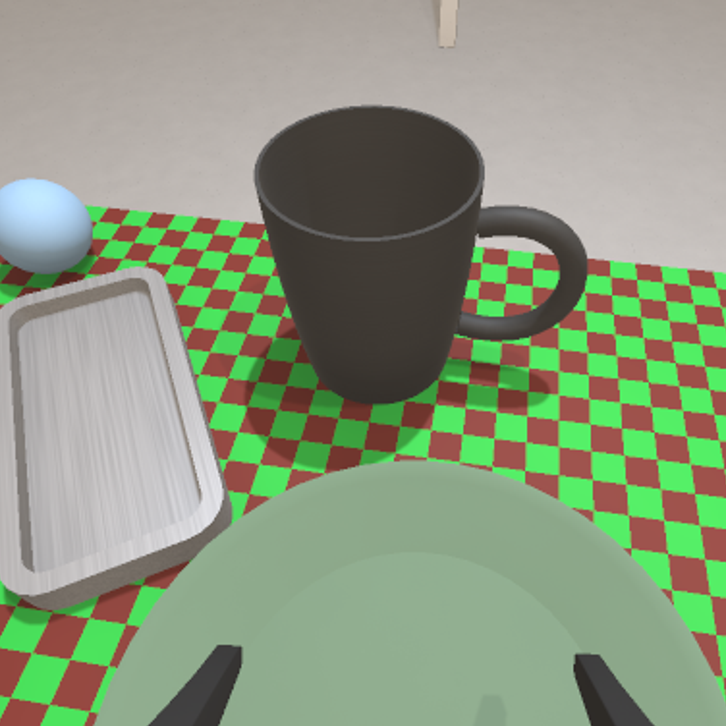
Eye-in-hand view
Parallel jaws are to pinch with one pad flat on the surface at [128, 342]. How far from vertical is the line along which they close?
0 deg

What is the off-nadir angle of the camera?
39 deg

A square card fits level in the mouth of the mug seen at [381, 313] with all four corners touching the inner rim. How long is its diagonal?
71 mm

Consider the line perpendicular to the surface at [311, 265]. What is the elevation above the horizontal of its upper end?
1 deg

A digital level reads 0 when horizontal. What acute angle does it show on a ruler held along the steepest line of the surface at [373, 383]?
83 deg

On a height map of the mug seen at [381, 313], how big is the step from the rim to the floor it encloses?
89 mm

